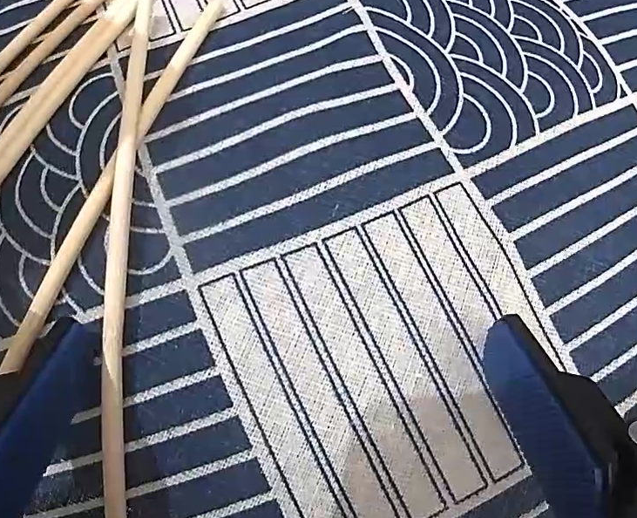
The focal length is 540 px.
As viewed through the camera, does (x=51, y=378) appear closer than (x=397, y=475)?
Yes

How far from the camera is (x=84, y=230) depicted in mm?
127

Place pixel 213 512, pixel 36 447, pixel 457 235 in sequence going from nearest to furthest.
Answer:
pixel 36 447, pixel 213 512, pixel 457 235

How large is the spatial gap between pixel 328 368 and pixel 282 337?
0.042 ft

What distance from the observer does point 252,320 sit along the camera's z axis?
125 millimetres

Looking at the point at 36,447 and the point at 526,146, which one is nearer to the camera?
the point at 36,447

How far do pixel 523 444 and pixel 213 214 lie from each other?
0.294ft

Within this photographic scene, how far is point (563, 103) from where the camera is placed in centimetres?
14.9

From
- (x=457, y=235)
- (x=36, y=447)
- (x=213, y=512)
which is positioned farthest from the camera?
(x=457, y=235)

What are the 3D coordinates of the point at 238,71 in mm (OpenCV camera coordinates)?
(-23, -53, 147)

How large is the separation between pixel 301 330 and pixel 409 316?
0.025 meters

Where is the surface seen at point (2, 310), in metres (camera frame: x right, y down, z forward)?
(-0.080, 0.016, 0.121)

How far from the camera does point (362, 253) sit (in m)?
0.131

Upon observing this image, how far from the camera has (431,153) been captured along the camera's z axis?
141 millimetres

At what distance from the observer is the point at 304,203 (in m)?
0.135

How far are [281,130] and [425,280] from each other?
0.180ft

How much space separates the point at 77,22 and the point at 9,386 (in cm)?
12.5

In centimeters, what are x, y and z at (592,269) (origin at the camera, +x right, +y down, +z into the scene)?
(7.4, 0.5, 13.2)

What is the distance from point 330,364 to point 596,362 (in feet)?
0.225

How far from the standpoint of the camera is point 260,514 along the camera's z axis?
111 millimetres

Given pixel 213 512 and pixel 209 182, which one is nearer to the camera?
pixel 213 512

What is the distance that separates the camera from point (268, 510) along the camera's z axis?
111 mm

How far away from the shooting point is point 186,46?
0.147 metres
